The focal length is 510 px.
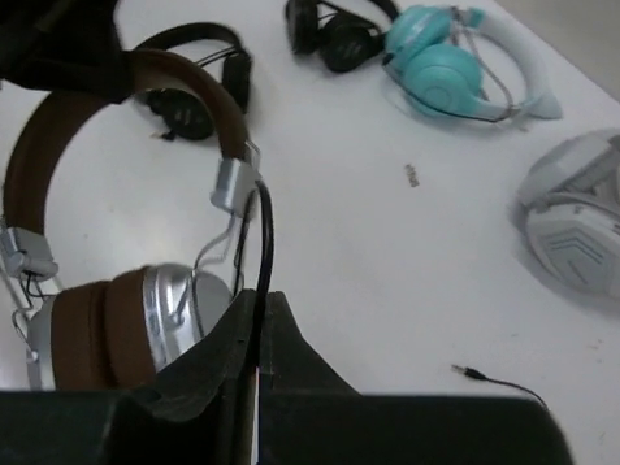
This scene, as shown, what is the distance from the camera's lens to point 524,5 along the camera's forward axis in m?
0.720

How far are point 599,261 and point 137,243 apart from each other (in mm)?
452

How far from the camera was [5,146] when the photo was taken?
21.70 inches

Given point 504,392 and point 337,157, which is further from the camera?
point 337,157

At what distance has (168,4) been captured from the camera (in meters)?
0.673

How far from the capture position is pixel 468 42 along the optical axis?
70.2 centimetres

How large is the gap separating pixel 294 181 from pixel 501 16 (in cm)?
41.4

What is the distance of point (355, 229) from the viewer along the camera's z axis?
0.556 metres

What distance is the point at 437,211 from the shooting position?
57.9 cm

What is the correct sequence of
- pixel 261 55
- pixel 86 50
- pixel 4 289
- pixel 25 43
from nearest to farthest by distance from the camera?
1. pixel 25 43
2. pixel 86 50
3. pixel 4 289
4. pixel 261 55

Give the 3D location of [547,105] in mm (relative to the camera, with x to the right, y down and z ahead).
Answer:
(294, -157, 646)

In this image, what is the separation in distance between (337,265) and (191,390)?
18.13 inches

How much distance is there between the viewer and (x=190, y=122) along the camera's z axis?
0.557 metres

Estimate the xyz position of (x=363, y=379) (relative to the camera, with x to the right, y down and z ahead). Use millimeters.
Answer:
(50, 140, 485)

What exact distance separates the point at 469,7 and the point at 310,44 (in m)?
0.268

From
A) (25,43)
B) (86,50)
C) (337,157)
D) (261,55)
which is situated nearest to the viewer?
(25,43)

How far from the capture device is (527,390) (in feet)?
1.635

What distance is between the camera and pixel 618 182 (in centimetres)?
61.2

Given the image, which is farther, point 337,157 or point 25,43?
point 337,157

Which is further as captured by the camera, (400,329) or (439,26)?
(439,26)

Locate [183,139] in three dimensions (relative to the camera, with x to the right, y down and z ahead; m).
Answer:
(-0.146, -0.107, 0.582)

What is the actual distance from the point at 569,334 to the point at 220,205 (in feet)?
1.415

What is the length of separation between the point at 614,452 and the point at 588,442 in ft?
0.080
